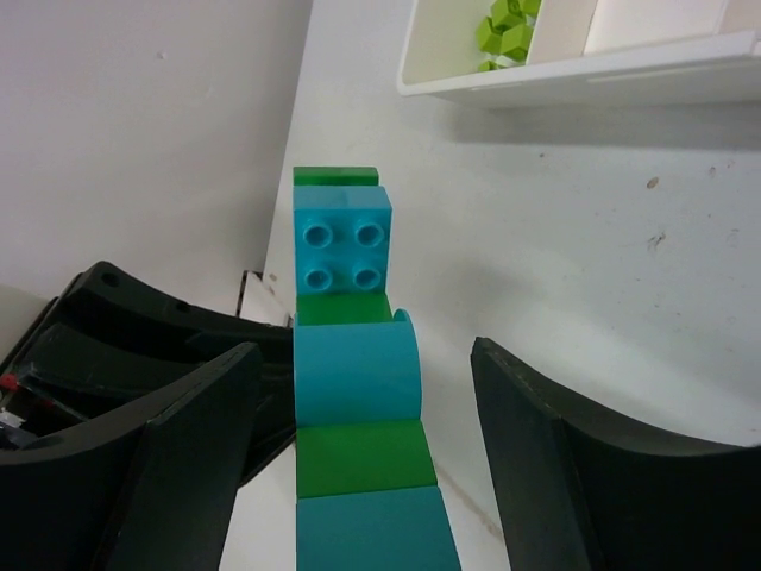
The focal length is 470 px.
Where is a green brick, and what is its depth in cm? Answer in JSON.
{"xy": [373, 457], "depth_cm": 10.8}
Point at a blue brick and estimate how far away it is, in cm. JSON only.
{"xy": [341, 223], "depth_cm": 14.9}
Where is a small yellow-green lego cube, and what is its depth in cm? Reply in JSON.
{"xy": [516, 41], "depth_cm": 26.6}
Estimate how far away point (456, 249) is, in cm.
32.9
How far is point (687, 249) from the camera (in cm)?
19.8
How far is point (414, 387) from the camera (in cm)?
11.6
